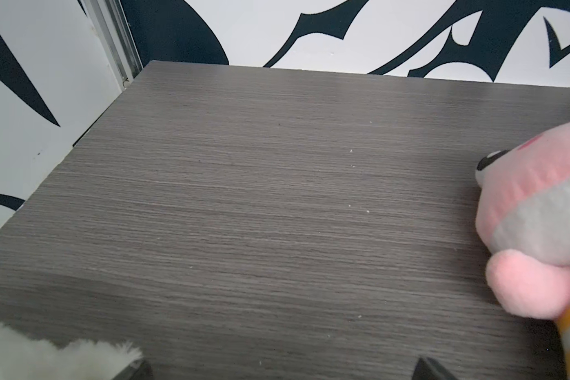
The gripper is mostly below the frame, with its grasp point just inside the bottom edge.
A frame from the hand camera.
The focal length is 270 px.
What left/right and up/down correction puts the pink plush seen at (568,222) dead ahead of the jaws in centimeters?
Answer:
right 13.8 centimeters, up 2.8 centimeters
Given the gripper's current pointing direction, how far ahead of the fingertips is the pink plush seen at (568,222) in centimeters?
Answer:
around 5.3 centimeters
